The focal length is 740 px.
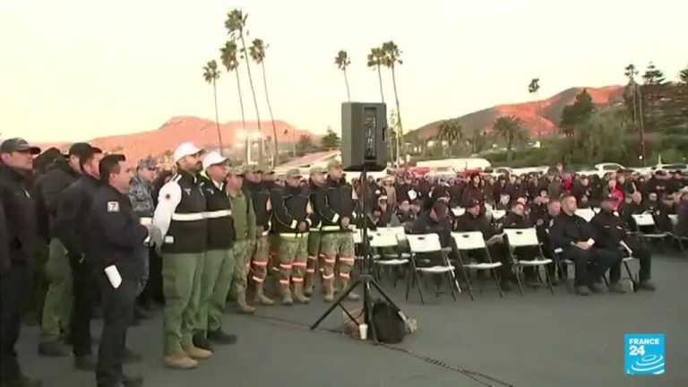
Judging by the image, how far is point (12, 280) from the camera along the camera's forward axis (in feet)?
16.4

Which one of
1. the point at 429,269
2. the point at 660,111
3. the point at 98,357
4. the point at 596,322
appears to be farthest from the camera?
the point at 660,111

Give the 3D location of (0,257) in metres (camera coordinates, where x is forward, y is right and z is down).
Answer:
(4.47, -2.06, 0.38)

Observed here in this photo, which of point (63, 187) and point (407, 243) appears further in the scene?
point (407, 243)

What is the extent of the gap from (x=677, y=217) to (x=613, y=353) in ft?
23.7

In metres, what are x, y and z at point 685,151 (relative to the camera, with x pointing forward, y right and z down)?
(65.12, 29.89, -3.64)

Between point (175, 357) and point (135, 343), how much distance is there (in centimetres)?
120

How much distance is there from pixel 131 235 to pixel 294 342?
2.47 m

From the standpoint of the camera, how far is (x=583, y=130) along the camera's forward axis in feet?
245

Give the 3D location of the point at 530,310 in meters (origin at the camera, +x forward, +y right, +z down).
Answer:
(8.62, 2.16, 1.35)

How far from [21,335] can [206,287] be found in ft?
7.13

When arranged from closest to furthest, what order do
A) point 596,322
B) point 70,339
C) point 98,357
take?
point 98,357
point 70,339
point 596,322

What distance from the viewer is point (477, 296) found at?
31.7 feet

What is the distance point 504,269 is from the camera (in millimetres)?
10375

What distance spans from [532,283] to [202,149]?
591 centimetres

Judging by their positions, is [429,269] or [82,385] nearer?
[82,385]

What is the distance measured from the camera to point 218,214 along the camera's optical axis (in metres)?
6.29

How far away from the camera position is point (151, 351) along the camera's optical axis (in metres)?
6.54

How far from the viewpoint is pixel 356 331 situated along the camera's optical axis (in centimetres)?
707

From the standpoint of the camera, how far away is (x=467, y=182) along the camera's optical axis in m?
21.9

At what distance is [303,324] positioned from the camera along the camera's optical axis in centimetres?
782

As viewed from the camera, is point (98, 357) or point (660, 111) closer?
point (98, 357)

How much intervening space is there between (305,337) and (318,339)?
18 cm
